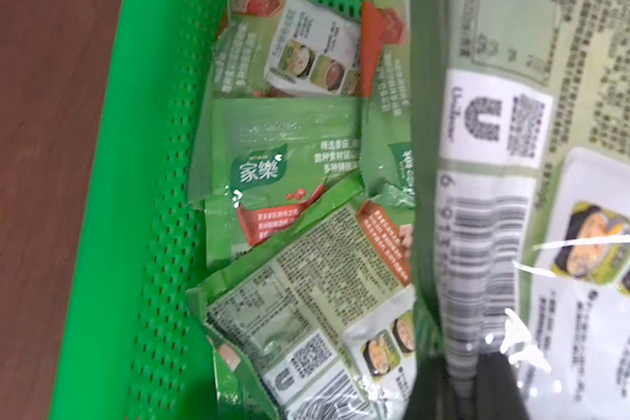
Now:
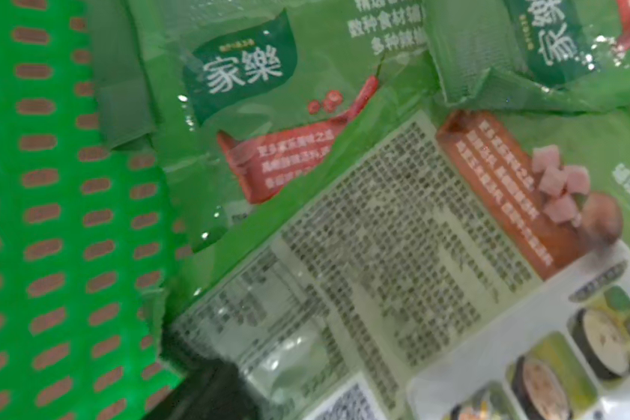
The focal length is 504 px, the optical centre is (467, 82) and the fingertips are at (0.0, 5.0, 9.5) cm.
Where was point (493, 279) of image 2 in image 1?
[381, 285]
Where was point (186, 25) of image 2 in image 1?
[237, 144]
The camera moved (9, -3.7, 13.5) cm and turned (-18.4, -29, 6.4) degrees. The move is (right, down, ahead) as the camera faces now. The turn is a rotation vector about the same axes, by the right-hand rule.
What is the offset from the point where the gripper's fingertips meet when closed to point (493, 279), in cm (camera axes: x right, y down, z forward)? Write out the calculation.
In image 1: (381, 285)
Lens distortion: small
Without the rotation = (381, 285) rotated by (18.4, 29, -6.4) degrees = (656, 109)
Shift in y = 109 - 279 = -170 px
Pixels from centre = 109 - 82 = 27 px
Depth = (focal length * move down - pixels from centre * move ahead) / shift = (504 * (-3.7) - 27 * 13.5) / (-170) = (-1864.8 - 364.5) / (-170) = -2229.3 / (-170) = 13.1 cm
Right of the camera ~ 0.7 cm
Down from the camera ~ 4.8 cm
Offset = (right, down, depth) - fingertips = (0.7, 4.8, 13.1) - (0.0, 5.0, 9.5) = (0.7, -0.2, 3.6) cm
Between the fingers? no
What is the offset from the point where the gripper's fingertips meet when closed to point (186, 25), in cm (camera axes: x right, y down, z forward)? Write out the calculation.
In image 1: (237, 144)
Lens distortion: small
Without the rotation = (237, 144) rotated by (18.4, 29, -6.4) degrees = (506, -11)
Shift in x = 506 - 186 = 320 px
Pixels from centre = 506 - 467 = 39 px
Depth = (focal length * move right - pixels from centre * move ahead) / shift = (504 * 9 - 39 * 13.5) / 320 = (4536 - 526.5) / 320 = 4009.5 / 320 = 12.5 cm
Right of the camera = (x - centre x) * depth / focal length = (186 - 467) * 12.5 / 504 = -7.0 cm
Down from the camera = (y - centre y) * depth / focal length = (25 - 82) * 12.5 / 504 = -1.4 cm
Offset = (right, down, depth) - fingertips = (-7.0, -1.4, 12.5) - (0.0, 5.0, 9.5) = (-7.0, -6.4, 3.0) cm
Between the fingers? no
